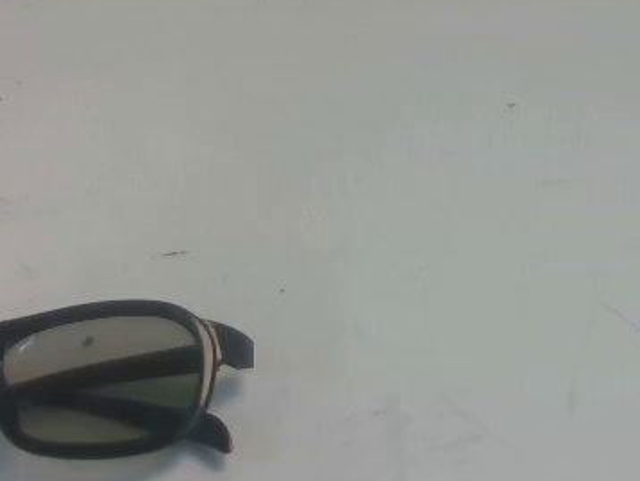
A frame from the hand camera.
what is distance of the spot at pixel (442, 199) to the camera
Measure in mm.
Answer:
Around 387mm.
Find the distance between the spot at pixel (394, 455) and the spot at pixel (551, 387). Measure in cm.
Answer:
Around 5.2cm.
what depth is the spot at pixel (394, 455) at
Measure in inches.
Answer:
Around 11.6in.
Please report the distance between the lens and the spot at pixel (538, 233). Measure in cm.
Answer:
Around 36.5cm.
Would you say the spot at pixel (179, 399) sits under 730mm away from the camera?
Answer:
Yes.
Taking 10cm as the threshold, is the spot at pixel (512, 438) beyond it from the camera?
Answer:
Yes.
